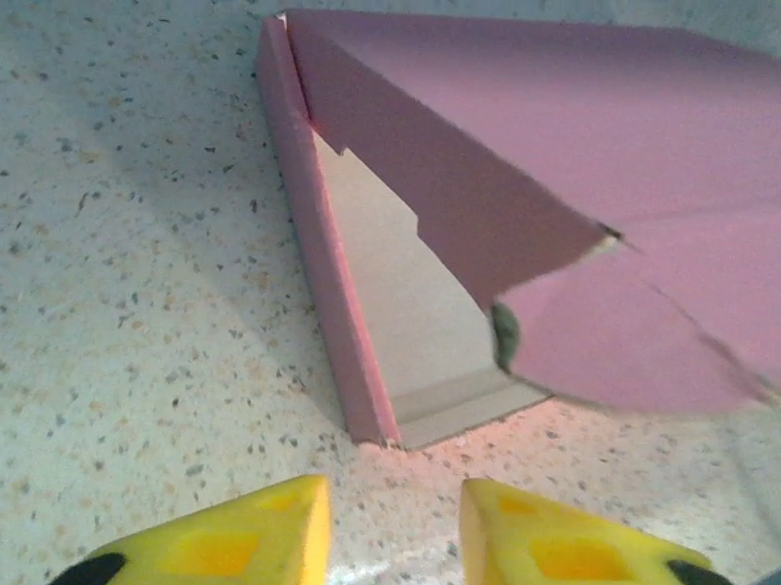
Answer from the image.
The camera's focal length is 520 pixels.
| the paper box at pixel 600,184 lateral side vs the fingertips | Right |
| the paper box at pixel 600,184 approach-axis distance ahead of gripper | 1.3 centimeters |
